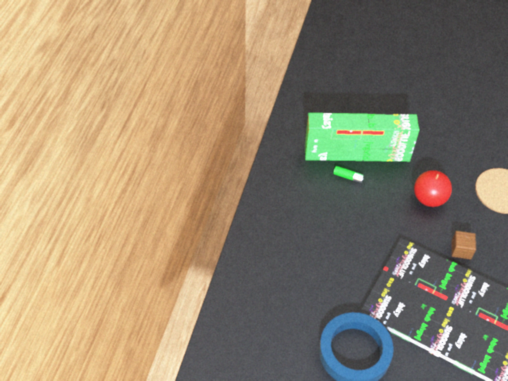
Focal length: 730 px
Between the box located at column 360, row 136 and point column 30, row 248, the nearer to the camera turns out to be point column 30, row 248.
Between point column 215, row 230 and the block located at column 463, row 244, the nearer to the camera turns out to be the block located at column 463, row 244.
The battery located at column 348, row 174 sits one thousand two hundred fifty-seven millimetres from the camera.
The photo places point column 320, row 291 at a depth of one thousand one hundred thirty-seven millimetres.
